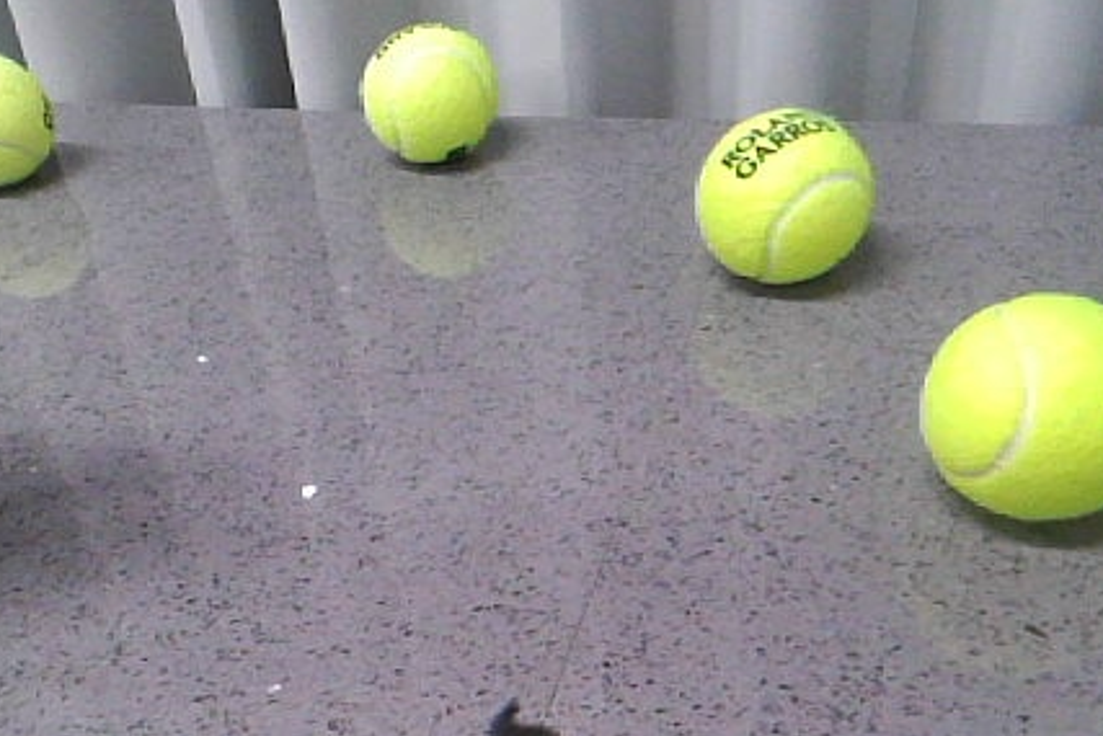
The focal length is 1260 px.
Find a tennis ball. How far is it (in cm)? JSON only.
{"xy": [1050, 393], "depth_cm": 34.6}
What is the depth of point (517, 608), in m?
0.369
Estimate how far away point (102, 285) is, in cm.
57.4
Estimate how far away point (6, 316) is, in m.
0.558
